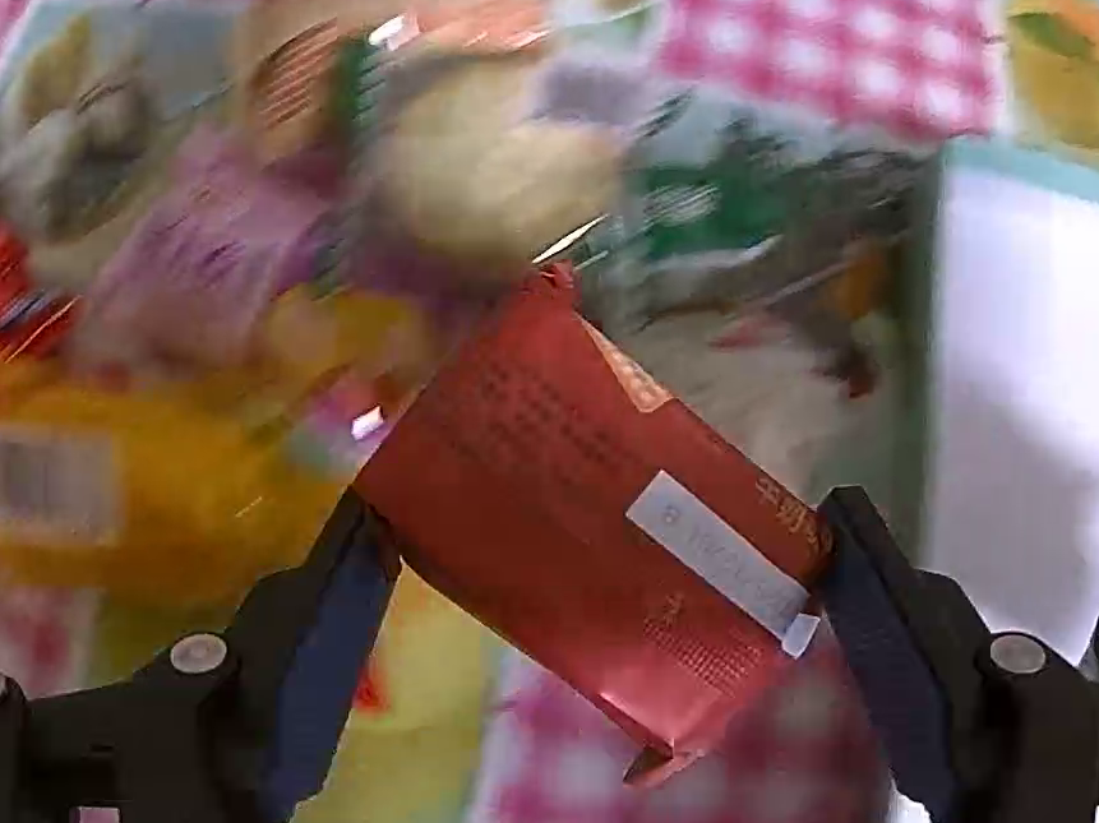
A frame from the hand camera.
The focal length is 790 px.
Input: I'm wondering whether the red peanut packet at x=549, y=484 is less wide than 6.9 centimetres.
Output: Yes
Input: The red peanut packet at x=549, y=484 and the barcode at x=52, y=479: which of them is farther from the lens?
Output: The barcode
